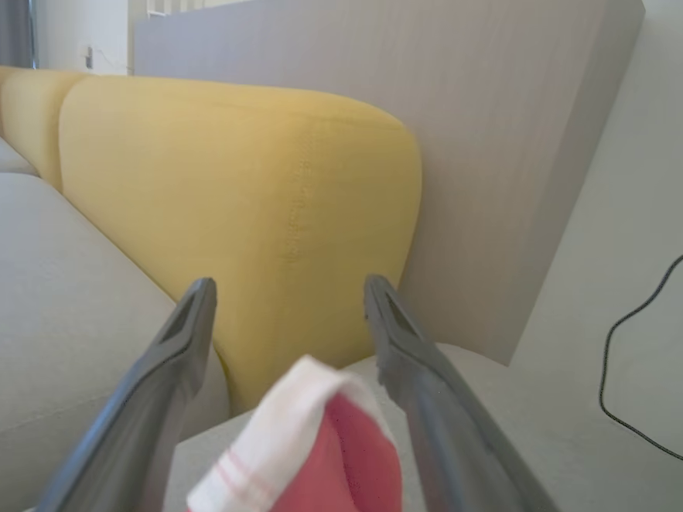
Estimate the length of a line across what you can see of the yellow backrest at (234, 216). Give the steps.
Actual span ~ 41.2 cm
Edges: (222, 359), (246, 86)
Span in pixels = sqrt((246 - 222)**2 + (359 - 86)**2) = 274 px
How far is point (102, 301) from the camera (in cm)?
54.3
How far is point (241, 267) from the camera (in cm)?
51.2
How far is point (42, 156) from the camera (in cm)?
133.5
